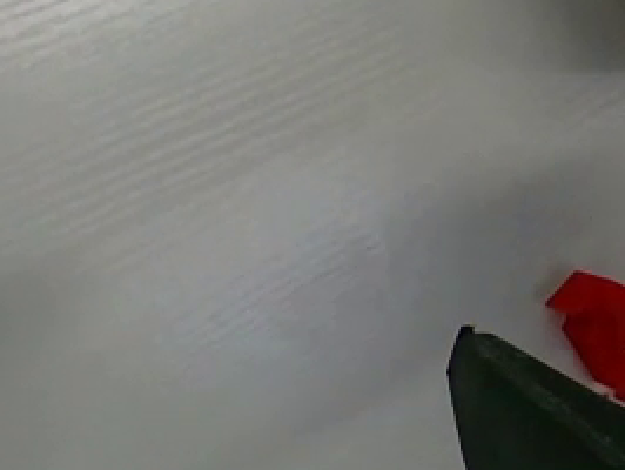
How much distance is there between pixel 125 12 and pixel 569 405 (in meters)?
0.194

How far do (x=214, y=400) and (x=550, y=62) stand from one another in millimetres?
172

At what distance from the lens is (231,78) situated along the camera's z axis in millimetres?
283

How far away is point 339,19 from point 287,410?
0.428ft

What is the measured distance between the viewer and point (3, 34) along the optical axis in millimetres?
248

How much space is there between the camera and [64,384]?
273 millimetres

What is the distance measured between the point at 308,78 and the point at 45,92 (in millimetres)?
85

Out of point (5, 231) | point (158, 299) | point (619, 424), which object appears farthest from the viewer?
point (158, 299)

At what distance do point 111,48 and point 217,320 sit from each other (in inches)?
3.62

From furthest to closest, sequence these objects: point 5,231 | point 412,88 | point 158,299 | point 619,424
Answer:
point 412,88
point 158,299
point 5,231
point 619,424

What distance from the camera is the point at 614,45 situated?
0.357 meters

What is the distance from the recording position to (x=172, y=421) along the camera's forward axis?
293mm

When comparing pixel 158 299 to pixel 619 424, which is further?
pixel 158 299

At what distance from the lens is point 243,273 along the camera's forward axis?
0.297m

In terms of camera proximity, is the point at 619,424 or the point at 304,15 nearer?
the point at 619,424

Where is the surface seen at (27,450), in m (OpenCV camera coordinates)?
(-0.086, 0.065, 0.271)

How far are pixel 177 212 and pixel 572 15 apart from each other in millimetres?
166

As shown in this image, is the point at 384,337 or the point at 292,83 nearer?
the point at 292,83

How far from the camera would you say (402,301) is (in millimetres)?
330

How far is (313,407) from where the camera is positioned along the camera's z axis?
0.319 meters

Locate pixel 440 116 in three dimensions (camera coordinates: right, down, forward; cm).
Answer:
(4.3, -4.1, 32.4)

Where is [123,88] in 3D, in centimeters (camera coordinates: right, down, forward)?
(-5.6, -4.3, 26.7)

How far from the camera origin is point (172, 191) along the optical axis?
0.280 meters
